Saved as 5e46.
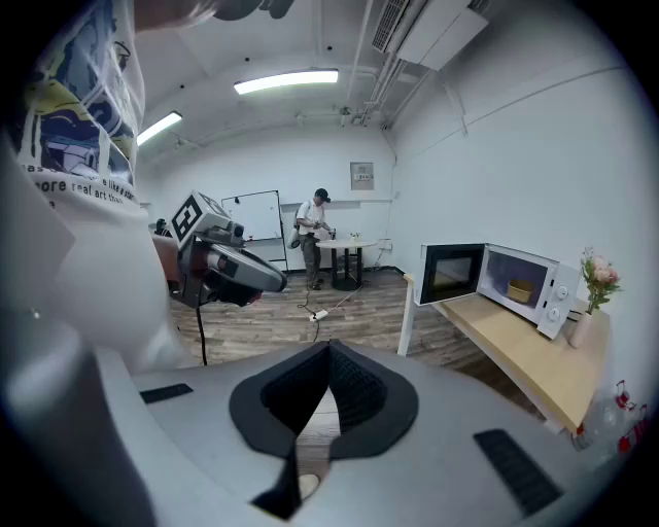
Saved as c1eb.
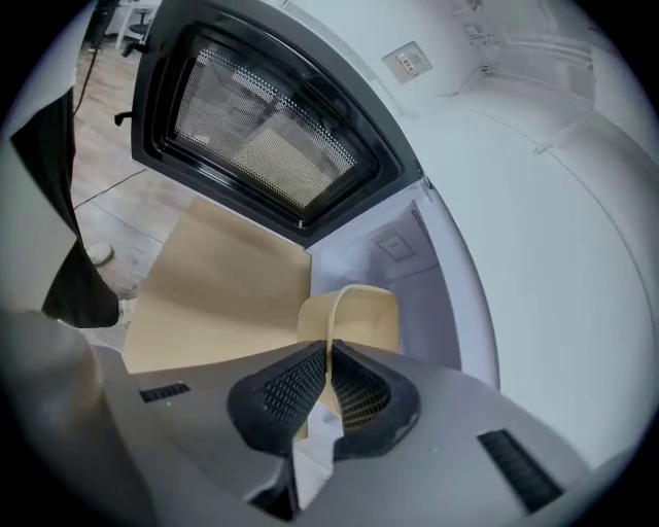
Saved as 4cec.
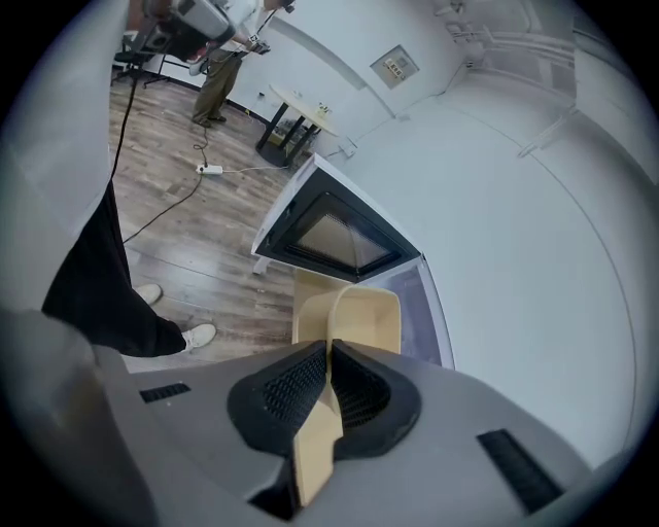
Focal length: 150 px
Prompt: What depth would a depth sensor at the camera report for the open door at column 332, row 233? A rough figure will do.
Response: Seen from the camera, the open door at column 332, row 233 lies at a depth of 0.3 m.

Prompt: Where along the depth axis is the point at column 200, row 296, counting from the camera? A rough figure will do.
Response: The image puts the point at column 200, row 296 at a depth of 0.8 m.

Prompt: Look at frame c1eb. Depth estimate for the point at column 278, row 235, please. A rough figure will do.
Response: The distance between the lens and the point at column 278, row 235 is 0.3 m.

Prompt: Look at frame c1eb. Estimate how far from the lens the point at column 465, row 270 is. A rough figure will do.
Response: Measured from the camera, the point at column 465, row 270 is 0.1 m away.

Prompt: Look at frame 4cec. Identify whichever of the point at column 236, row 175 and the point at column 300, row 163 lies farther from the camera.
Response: Of the point at column 236, row 175 and the point at column 300, row 163, the camera is farther from the point at column 300, row 163.

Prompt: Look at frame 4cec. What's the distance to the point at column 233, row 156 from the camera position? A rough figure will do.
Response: The point at column 233, row 156 has a depth from the camera of 1.3 m.

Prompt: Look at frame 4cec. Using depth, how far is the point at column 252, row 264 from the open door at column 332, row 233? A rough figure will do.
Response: distance from the point at column 252, row 264 to the open door at column 332, row 233 is roughly 1.0 m

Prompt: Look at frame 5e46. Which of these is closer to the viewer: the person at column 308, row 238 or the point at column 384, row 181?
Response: Comparing the person at column 308, row 238 with the point at column 384, row 181, the nearer to the camera is the person at column 308, row 238.

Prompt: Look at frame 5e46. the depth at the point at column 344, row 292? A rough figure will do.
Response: The distance from the camera to the point at column 344, row 292 comes out to 2.3 m.

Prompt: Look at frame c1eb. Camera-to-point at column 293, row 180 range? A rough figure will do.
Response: The camera sees the point at column 293, row 180 at a depth of 0.2 m.

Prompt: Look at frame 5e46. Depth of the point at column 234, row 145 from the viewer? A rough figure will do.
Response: The distance from the camera to the point at column 234, row 145 is 2.3 m.

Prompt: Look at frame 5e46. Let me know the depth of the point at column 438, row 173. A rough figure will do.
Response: Along the camera's viewing axis, the point at column 438, row 173 is 1.6 m out.

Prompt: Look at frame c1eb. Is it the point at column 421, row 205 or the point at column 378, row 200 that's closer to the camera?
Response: Looking at the point at column 421, row 205 and the point at column 378, row 200, what sits nearer the lens is the point at column 421, row 205.

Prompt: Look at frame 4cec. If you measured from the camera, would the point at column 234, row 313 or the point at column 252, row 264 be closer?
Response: Between the point at column 234, row 313 and the point at column 252, row 264, the one closer to the camera is the point at column 234, row 313.

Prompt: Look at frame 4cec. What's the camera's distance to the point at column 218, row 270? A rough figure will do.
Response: Along the camera's viewing axis, the point at column 218, row 270 is 0.9 m out.

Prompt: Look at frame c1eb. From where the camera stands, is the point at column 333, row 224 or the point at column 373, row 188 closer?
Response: Of the point at column 333, row 224 and the point at column 373, row 188, the camera is closer to the point at column 373, row 188.

